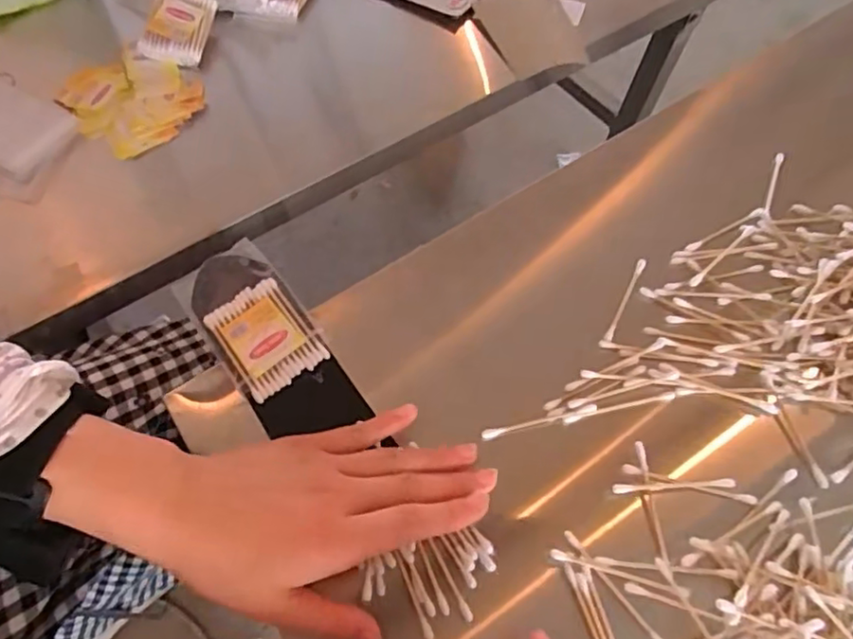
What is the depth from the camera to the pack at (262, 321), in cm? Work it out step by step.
Edges: (207, 259), (288, 384)
Actual size parallel to the image plane ≈ 9.9 cm
Size in pixels = √((288 − 207)² + (384 − 259)²) = 149 px
Focal length ≈ 600 px
Distance = focal length × actual size ÷ size in pixels = 600 × 9.9 ÷ 149 = 39.9 cm
